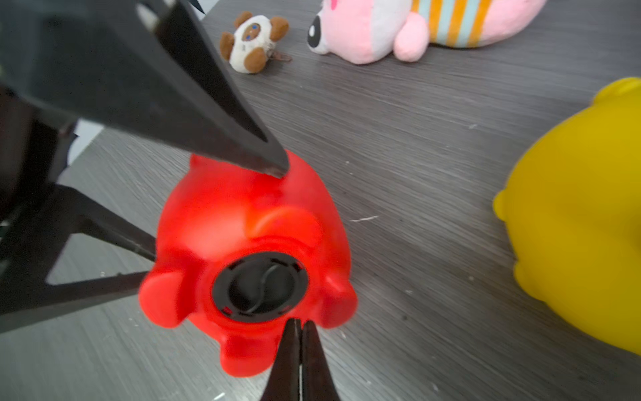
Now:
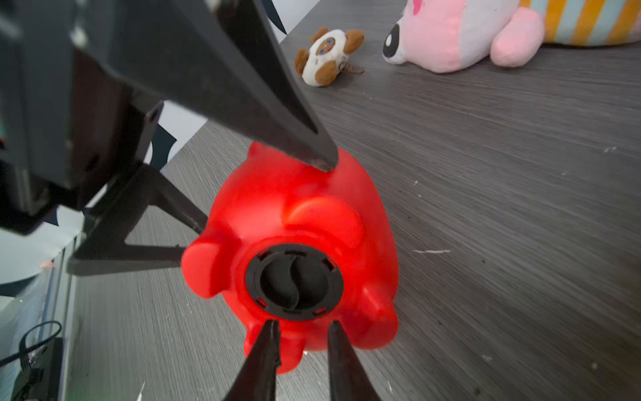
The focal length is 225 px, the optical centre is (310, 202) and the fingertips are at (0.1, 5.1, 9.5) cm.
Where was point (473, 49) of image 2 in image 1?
[381, 45]
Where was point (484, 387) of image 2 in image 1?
[409, 313]
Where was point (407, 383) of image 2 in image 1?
[356, 327]
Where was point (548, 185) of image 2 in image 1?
[439, 155]
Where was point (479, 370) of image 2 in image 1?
[405, 302]
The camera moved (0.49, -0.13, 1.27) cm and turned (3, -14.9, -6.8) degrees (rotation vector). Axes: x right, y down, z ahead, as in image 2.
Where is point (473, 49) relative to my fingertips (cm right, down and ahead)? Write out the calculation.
In image 1: (381, 45)
Lens distortion: small
Corrected for the turn = (381, 45) rotated by (-3, 14.9, 6.8) degrees = (469, 56)
Disparity in y = 56 - 49 = 7 px, too small to triangulate
Depth ≈ 18.8 cm
Right of the camera ≈ 13.7 cm
Down from the camera ≈ -11.9 cm
Offset = (right, down, depth) - fingertips = (13.7, -11.9, 18.8) - (0.1, 5.1, 9.5) = (13.6, -17.0, 9.3) cm
Is that point where the fingertips would close? no
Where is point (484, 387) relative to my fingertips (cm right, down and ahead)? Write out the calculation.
In image 1: (409, 313)
Lens distortion: small, but non-square pixels can throw off triangulation
Depth ≈ 12.0 cm
Right of the camera ≈ 9.4 cm
Down from the camera ≈ 9.3 cm
Offset = (right, down, depth) - fingertips = (9.4, 9.3, 12.0) - (0.1, 5.1, 9.5) = (9.3, 4.2, 2.5) cm
Is that point where the fingertips would close? no
